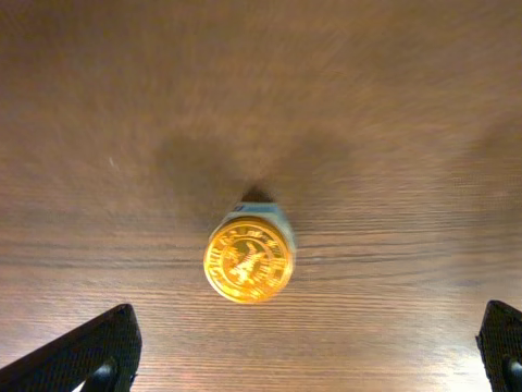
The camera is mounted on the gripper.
- gripper aperture needed for the gold lid? Say it as you would aloud.
- Forty millimetres.
- How far back from the lens is the gold lid? Say it as you would aloud.
- One hundred sixty-two millimetres.
